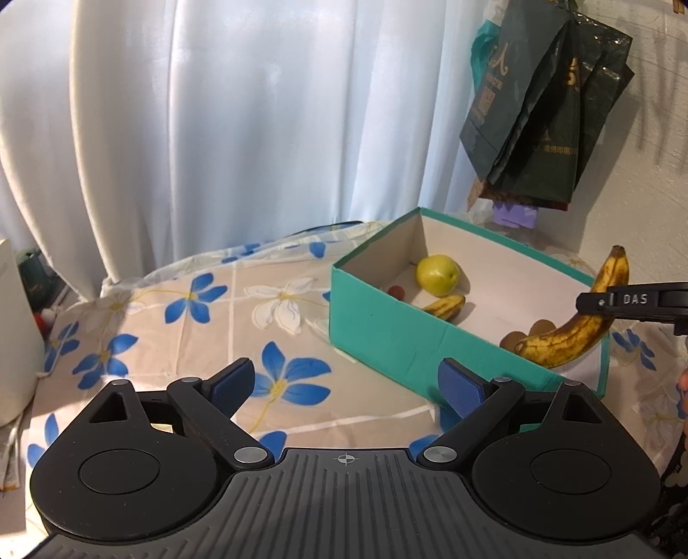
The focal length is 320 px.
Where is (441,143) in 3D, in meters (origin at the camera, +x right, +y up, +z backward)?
(0.203, 0.292, -0.605)

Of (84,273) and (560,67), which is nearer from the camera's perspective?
(560,67)

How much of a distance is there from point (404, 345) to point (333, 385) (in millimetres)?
91

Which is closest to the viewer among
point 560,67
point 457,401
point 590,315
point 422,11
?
point 457,401

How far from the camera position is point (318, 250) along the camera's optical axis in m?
0.53

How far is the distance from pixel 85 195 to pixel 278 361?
377 mm

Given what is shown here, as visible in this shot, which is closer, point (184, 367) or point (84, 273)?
point (184, 367)

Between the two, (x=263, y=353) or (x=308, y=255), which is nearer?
(x=263, y=353)

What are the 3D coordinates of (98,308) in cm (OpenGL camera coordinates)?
(-38.8, -3.9, -40.0)

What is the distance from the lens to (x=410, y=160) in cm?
61.0

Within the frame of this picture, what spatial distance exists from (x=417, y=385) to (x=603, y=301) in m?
0.20

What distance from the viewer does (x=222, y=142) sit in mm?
450

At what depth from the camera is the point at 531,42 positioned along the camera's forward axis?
292 millimetres

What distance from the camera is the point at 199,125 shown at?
0.41 m

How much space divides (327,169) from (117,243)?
39.8 centimetres

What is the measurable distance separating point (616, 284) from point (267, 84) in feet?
1.71

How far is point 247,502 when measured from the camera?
45 millimetres

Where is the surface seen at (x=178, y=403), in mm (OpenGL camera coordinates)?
(-48, -34, -79)

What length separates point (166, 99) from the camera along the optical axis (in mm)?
358

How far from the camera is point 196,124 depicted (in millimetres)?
404

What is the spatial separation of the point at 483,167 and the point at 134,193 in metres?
0.57

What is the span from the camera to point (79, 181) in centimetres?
35.3

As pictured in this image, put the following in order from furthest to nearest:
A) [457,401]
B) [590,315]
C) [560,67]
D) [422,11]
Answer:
[422,11]
[560,67]
[590,315]
[457,401]
